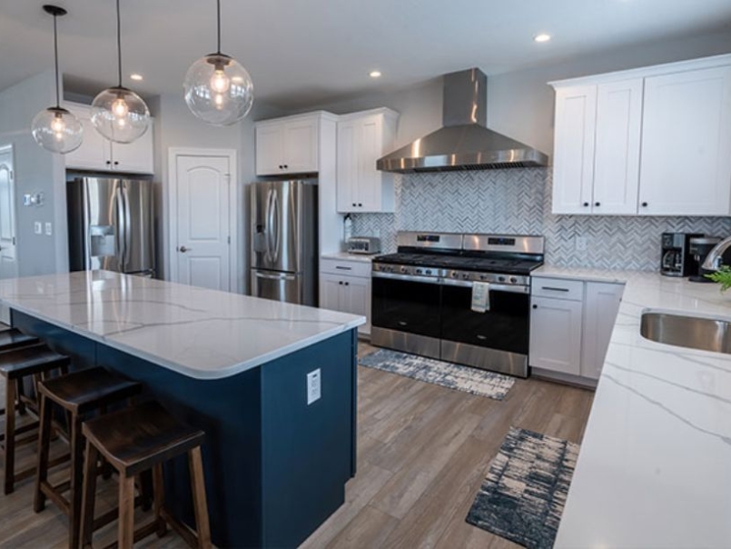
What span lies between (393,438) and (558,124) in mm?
2732

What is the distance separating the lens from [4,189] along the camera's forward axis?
4.96m

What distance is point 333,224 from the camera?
17.0 feet

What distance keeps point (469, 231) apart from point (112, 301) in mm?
3277

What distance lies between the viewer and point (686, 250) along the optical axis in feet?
11.4

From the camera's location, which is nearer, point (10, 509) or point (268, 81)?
point (10, 509)

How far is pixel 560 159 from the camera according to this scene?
3.83 metres

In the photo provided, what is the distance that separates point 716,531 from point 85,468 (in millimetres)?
1821

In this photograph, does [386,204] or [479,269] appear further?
[386,204]

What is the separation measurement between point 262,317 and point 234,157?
142 inches

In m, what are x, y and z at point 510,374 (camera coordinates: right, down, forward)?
(1.17, 0.82, 3.92)

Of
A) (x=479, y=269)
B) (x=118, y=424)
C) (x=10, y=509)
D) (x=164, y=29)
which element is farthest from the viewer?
(x=479, y=269)

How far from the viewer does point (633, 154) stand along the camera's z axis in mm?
3560

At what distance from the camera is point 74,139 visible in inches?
118

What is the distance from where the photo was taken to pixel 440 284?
4.13 meters

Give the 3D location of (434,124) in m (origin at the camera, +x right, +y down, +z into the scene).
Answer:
(0.67, -1.49, 4.71)

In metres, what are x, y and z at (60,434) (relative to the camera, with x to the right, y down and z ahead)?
(-1.66, 0.87, 2.45)

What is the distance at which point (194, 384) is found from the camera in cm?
184

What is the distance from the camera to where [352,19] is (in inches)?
123

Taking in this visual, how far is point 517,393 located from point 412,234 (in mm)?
1969

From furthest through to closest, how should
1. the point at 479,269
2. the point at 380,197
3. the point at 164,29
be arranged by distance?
the point at 380,197 → the point at 479,269 → the point at 164,29

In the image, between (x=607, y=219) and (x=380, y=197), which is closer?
(x=607, y=219)

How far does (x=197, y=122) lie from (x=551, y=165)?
3.63m
